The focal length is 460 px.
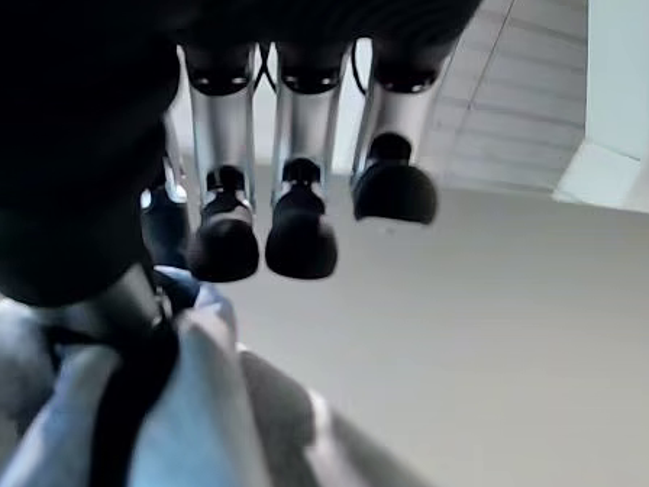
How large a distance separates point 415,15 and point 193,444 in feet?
0.260

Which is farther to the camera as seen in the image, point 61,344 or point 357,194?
point 357,194

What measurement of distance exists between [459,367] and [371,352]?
12.1cm

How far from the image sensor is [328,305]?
2.199 ft

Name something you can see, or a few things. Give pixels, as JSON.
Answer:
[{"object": "cloth", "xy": [170, 471]}]

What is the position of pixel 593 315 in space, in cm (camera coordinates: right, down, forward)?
(40.7, 11.2, 78.4)

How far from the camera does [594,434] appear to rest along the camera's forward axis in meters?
0.638

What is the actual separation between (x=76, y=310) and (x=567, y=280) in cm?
86.1

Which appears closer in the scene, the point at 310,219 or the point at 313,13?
the point at 313,13

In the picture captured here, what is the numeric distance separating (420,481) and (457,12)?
3.31 inches

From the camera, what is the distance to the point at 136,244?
0.083 meters

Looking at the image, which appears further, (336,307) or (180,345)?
(336,307)

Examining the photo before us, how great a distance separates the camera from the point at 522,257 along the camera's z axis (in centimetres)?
83.2

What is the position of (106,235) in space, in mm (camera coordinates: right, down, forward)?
(-37, -1, 73)

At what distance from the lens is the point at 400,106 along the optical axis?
0.123 m

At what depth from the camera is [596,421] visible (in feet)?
2.141

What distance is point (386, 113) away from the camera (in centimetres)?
12.5

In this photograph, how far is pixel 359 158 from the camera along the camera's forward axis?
13.5 cm
